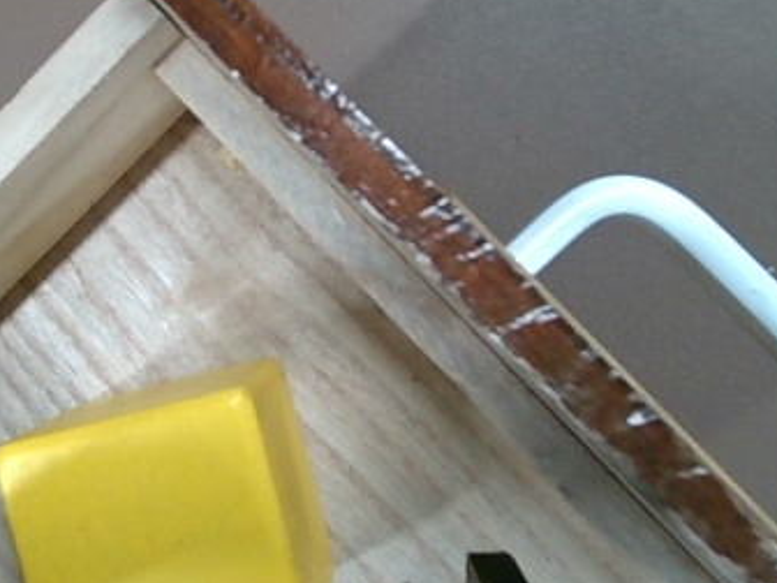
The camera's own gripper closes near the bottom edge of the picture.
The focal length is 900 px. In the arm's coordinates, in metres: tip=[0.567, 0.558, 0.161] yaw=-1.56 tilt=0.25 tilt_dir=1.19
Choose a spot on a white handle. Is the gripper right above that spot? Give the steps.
White handle: pixel (766, 299)
Spot straight below the gripper: (203, 572)
Gap right in the picture ≈ 0.099 m
Gap up in the picture ≈ 0.050 m
Picture right, in the arm's axes = (cos(yaw), sin(yaw)) = (cos(-1.56), sin(-1.56)) = (0.011, -1.000)
Picture up, in the arm's axes = (-sin(yaw), cos(yaw)) = (1.000, 0.011)
Move = gap right * picture right + gap up * picture up = 0.099 * (0.011, -1.000) + 0.050 * (1.000, 0.011) = (0.051, -0.098) m
New position = tip + move = (0.567, 0.558) + (0.051, -0.098) = (0.618, 0.460) m
Length of the move = sqrt(0.051^2 + (-0.098)^2) = 0.110 m
Lined up (within 0.02 m)? 0.110 >= 0.02, so no
